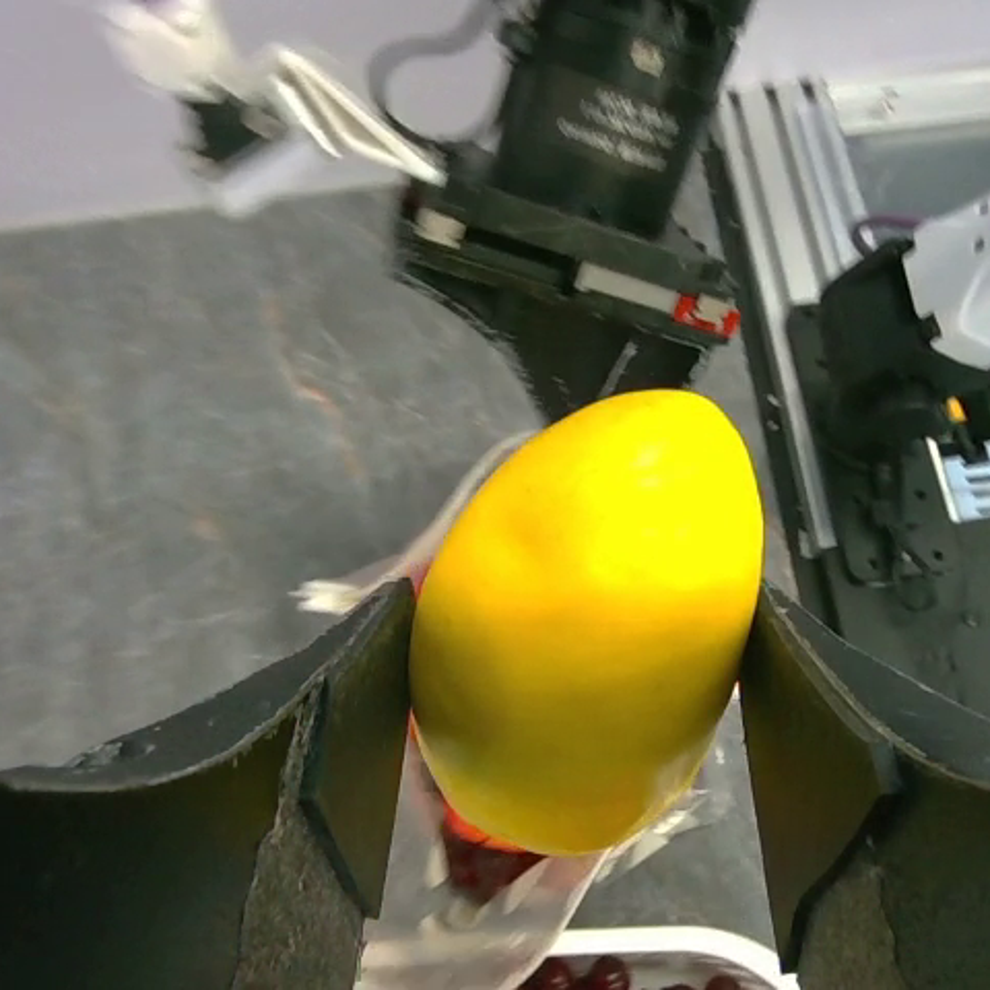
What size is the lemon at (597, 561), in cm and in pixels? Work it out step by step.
Physical span ≈ 8.0 cm
Opposite edges: (521, 847), (643, 393)
Apparent span = √((643 − 521)² + (847 − 393)²) = 470 px
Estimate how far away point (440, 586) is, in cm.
12.8
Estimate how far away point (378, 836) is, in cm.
12.0
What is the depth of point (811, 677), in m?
0.102
